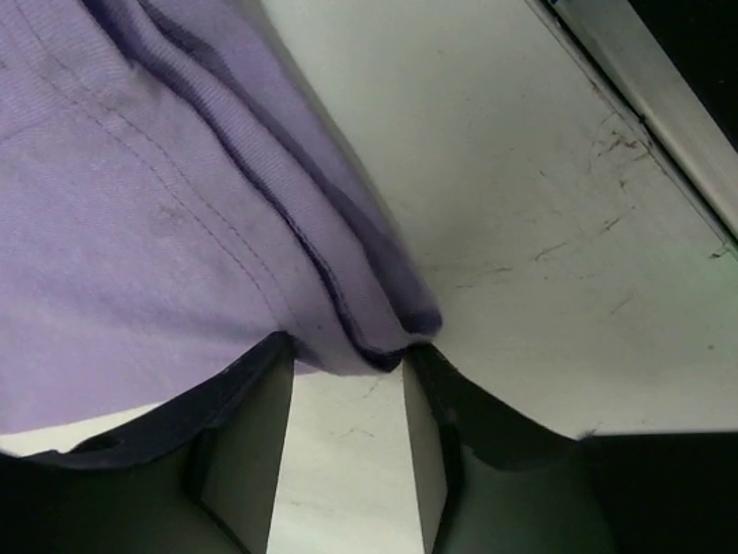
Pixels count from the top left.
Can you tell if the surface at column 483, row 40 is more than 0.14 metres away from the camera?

No.

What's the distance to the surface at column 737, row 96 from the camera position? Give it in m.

0.084 metres.

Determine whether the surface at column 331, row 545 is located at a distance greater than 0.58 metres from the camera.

No.

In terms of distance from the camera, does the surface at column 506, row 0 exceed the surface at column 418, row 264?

No.

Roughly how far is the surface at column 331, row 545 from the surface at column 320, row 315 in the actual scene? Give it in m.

0.204 metres.

